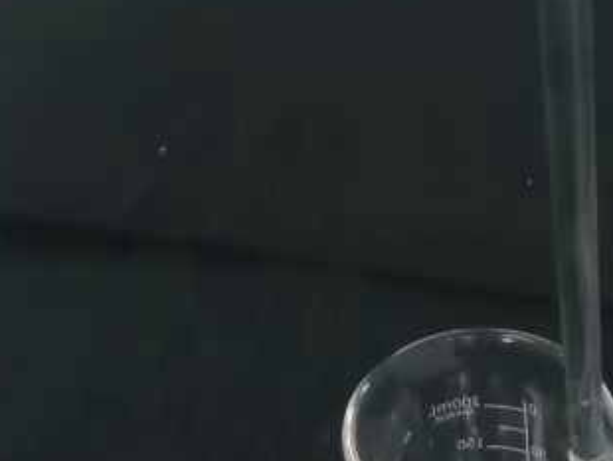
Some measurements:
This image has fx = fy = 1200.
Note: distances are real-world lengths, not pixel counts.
How far are point x=378, y=408 and point x=14, y=291 from each other? Round it. Don't use digits.
Twenty-five centimetres
How far are point x=473, y=335 and point x=491, y=220 from each other? Round it. Don't use digits.
Twenty centimetres
How far are point x=390, y=232 and point x=216, y=370 from each other? Round it. Don't use digits.
Ten centimetres
Find the distance between point x=216, y=370 and the camera. Round it. Don't use digits.
Forty-six centimetres
